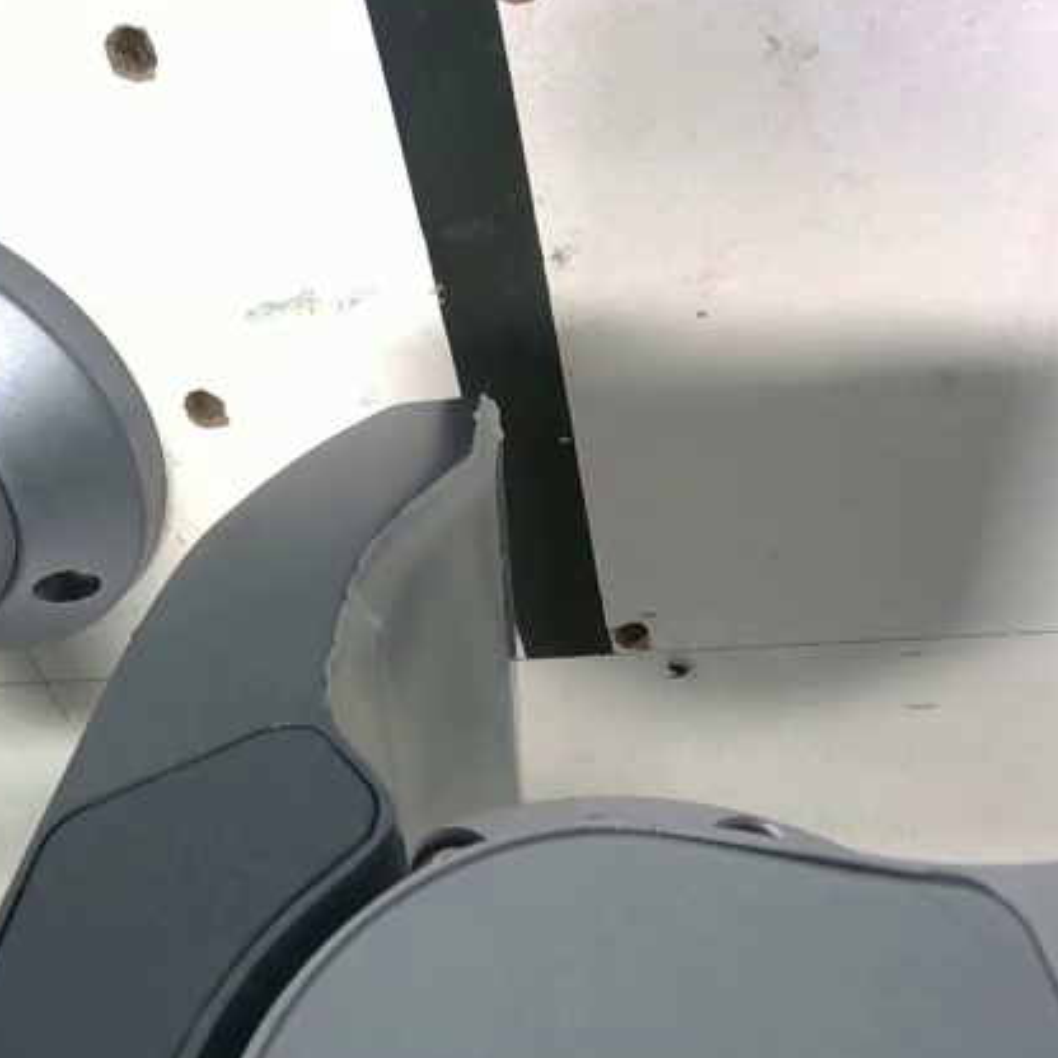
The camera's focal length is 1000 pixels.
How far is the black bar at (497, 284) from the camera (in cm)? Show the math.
Actual size ≈ 2.0 cm
Endpoints: (438, 295), (546, 276)
Size in the image = √((546 - 438)² + (295 - 276)²) = 110 px
Distance from the camera = focal length × actual size / size in the image = 1000 × 2.0 / 110 = 18.2 cm
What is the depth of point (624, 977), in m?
0.06
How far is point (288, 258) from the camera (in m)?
0.18
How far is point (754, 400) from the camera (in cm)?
18.4
